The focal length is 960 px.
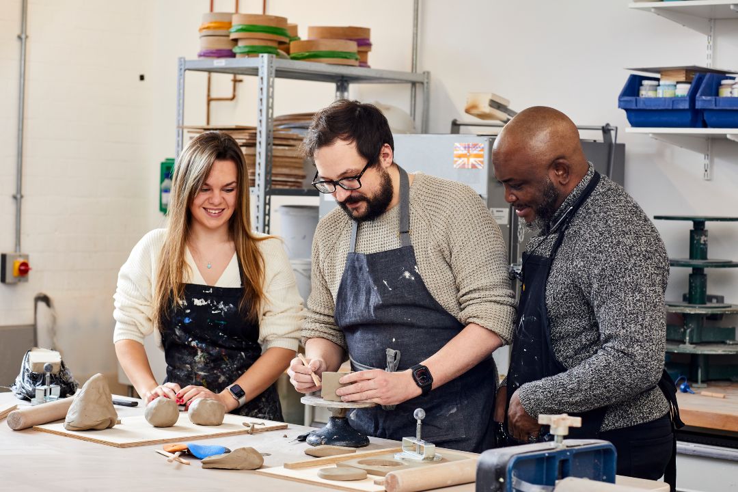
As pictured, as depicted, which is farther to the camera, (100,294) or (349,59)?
(100,294)

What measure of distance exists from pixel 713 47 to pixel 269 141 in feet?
6.15

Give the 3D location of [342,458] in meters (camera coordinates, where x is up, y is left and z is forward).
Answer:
(-0.44, 0.06, 1.97)

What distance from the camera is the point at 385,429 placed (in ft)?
7.69

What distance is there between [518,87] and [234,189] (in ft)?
6.60

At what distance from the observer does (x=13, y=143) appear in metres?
5.24

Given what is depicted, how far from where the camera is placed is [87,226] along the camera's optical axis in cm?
558

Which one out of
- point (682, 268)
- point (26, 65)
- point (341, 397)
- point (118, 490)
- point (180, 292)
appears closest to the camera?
point (118, 490)

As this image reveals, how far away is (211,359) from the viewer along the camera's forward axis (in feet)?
8.89

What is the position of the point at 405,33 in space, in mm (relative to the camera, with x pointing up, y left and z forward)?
(1045, -180, 4750)

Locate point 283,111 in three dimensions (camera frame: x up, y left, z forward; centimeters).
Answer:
(72, 45, 516)

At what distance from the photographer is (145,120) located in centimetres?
582

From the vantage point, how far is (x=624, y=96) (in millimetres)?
3529

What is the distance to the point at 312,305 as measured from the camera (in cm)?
252

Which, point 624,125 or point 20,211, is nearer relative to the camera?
point 624,125

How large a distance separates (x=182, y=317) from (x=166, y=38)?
3440mm

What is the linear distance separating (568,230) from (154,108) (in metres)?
4.16

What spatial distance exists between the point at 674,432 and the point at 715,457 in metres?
1.00

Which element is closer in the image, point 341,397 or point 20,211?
point 341,397

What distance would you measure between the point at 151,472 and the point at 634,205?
3.76 ft

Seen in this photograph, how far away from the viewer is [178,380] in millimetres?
2707

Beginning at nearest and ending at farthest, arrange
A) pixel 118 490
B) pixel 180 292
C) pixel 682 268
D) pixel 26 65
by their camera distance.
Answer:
pixel 118 490, pixel 180 292, pixel 682 268, pixel 26 65

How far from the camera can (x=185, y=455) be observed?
202 cm
